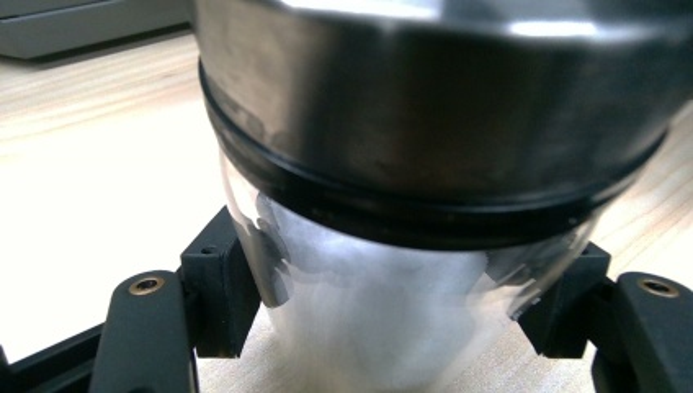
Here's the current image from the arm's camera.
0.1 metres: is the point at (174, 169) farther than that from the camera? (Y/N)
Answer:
Y.
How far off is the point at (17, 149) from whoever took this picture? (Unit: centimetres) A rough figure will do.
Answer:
About 18 centimetres.
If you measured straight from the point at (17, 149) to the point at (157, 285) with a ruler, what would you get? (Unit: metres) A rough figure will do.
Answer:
About 0.18 metres.
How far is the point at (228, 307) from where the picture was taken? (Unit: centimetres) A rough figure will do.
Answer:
About 7 centimetres.
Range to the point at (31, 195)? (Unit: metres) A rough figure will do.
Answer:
About 0.16 metres.
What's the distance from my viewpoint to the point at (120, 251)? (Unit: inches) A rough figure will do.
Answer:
About 6 inches.
